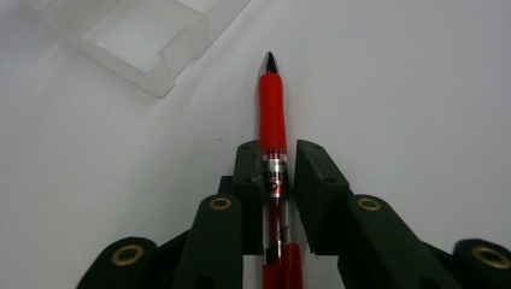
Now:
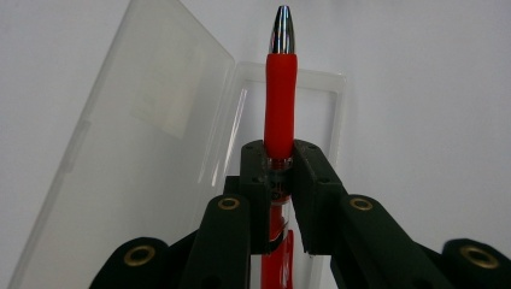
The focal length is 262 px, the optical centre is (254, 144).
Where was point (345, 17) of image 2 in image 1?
out of view
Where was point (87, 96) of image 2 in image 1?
out of view
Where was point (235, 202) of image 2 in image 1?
on the gripper
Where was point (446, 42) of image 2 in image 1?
out of view
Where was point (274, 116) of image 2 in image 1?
moved
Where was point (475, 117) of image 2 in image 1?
out of view
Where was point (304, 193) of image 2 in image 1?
on the gripper
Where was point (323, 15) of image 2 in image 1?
out of view
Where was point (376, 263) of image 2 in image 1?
on the gripper
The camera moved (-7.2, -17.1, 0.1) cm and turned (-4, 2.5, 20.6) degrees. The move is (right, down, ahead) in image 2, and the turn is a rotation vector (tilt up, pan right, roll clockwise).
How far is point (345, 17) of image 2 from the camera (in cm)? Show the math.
Match in image 1: out of view, so can't triangulate
Estimated depth ≈ 19.8 cm
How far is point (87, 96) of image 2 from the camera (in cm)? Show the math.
Match in image 1: out of view, so can't triangulate
Estimated depth ≈ 21.1 cm
